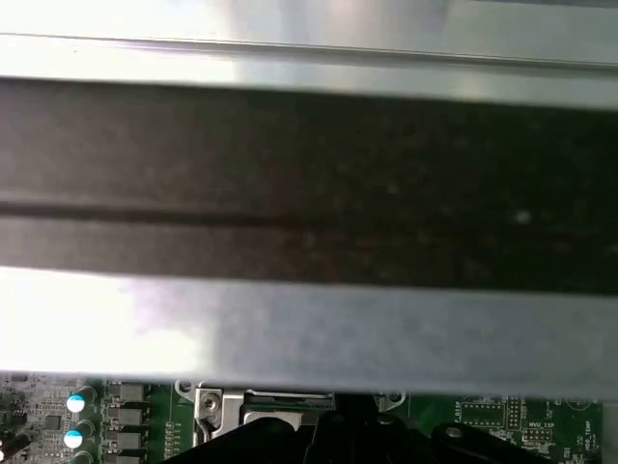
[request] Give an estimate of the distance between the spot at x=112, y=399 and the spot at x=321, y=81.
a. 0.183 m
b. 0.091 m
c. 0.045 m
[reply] a.
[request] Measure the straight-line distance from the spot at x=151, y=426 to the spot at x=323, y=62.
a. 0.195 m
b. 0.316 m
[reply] a.
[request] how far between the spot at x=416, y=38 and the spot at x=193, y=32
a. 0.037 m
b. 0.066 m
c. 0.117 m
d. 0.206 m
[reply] c.
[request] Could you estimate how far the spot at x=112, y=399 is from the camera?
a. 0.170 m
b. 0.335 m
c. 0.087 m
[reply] a.
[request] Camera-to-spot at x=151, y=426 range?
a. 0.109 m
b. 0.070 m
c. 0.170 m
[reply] c.
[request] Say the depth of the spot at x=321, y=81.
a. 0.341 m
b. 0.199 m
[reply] b.
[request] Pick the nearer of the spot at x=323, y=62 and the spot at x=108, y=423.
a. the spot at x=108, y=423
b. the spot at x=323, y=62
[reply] a.
